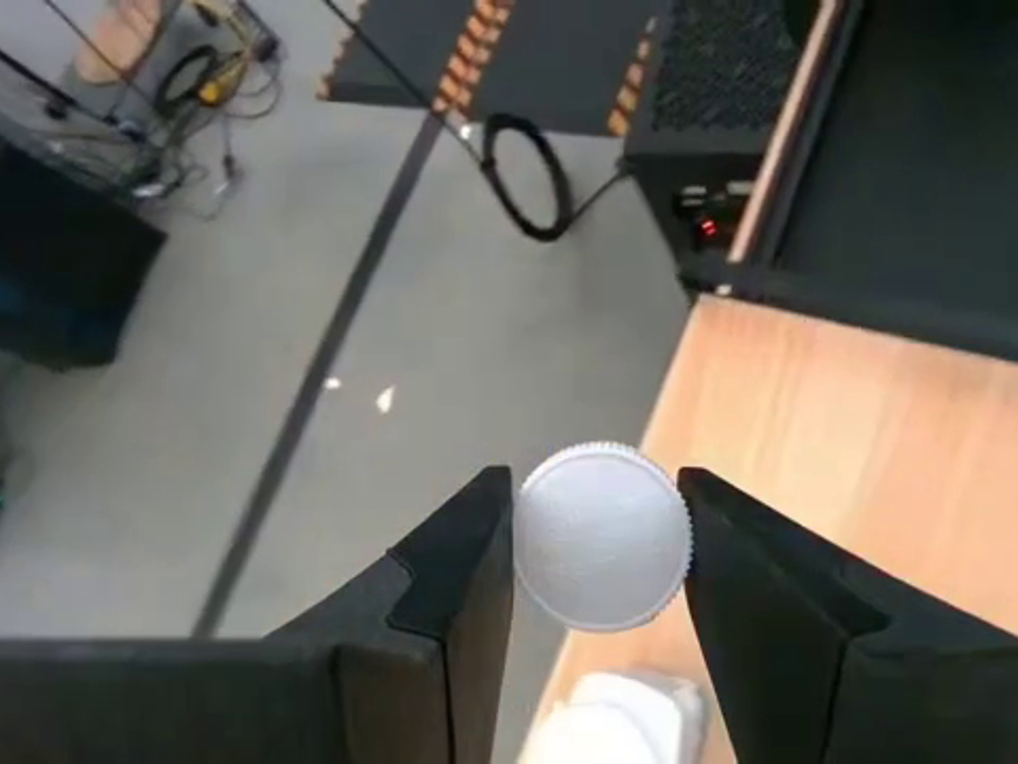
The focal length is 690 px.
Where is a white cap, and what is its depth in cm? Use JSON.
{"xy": [603, 521], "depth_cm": 9.1}
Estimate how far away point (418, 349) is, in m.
1.562
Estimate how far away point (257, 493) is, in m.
1.626
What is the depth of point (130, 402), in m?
1.898
